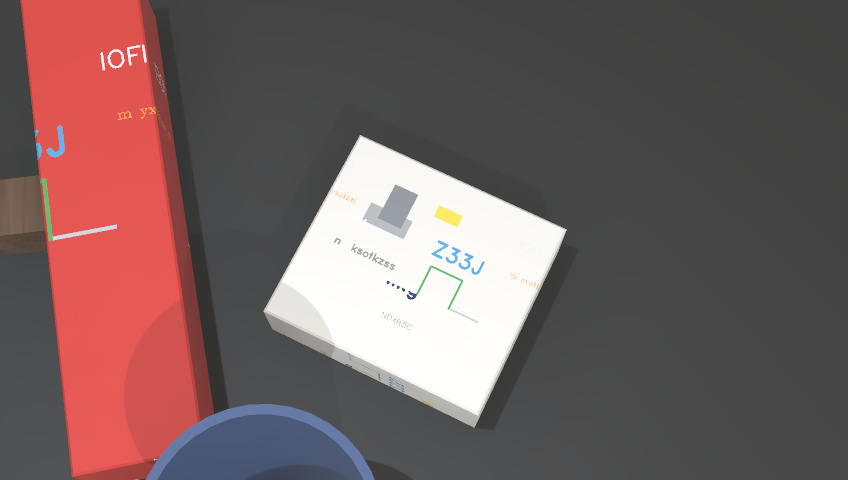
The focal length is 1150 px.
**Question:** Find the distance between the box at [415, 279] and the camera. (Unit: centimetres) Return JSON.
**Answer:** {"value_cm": 41.5}

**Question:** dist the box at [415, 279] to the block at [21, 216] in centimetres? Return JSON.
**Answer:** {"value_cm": 14.9}

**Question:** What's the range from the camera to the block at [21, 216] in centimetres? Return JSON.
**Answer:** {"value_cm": 42.9}

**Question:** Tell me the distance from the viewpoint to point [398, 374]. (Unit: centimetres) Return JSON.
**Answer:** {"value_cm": 40.4}

